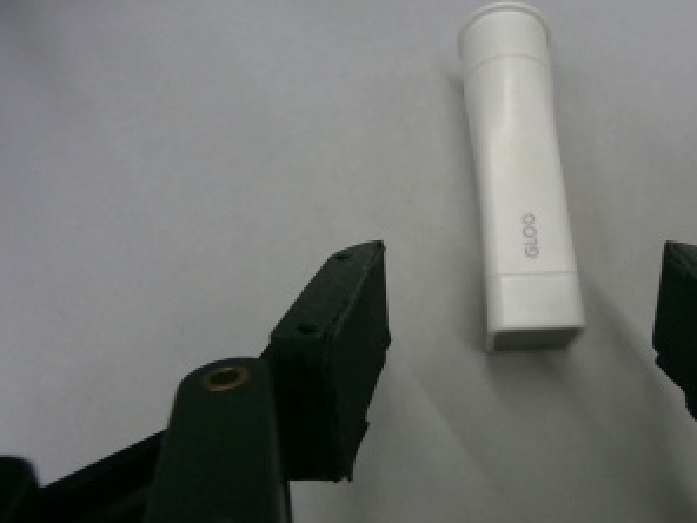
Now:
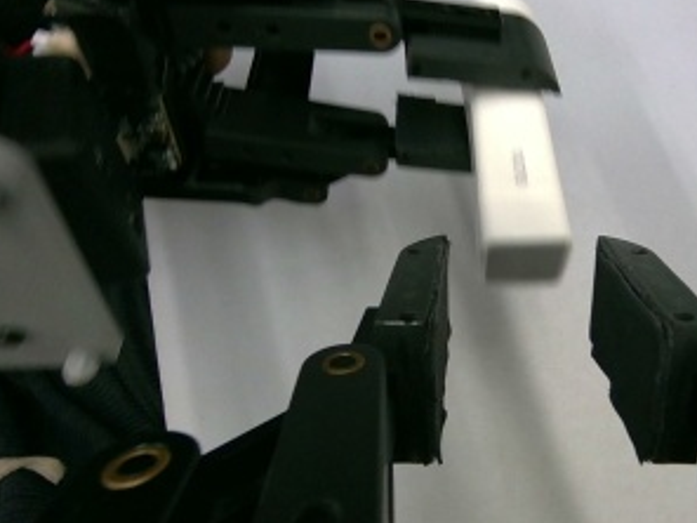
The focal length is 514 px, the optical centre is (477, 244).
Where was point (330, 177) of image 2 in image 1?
moved
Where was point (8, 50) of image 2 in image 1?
moved
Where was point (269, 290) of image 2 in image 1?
[17, 189]
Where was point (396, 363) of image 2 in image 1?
on the gripper
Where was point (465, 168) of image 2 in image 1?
moved
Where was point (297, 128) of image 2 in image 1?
moved
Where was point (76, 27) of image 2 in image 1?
moved
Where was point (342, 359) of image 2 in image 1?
on the gripper
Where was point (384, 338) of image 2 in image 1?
on the gripper
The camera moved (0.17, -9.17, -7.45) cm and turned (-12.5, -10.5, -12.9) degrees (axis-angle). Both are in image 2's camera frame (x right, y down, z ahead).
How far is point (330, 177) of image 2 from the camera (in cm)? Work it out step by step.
Match in image 1: it moved, so can't triangulate
Depth by eye ≈ 16.1 cm
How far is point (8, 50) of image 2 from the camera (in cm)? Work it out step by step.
Match in image 1: it moved, so can't triangulate
Depth by eye ≈ 10.2 cm
